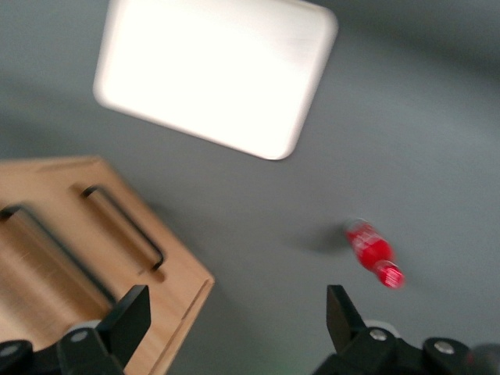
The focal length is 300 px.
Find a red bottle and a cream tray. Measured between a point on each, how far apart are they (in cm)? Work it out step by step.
Red bottle: at (374, 253), depth ≈ 44.3 cm
Cream tray: at (215, 70), depth ≈ 54.0 cm
Gap across the image ≈ 39.5 cm
Depth gap = 54.0 − 44.3 = 9.7 cm
Straight-line distance = √(gap across the image² + depth gap²) = √(39.5² + 9.7²) = 40.7 cm
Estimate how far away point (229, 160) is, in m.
0.564
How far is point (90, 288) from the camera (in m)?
0.359
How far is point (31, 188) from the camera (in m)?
0.393
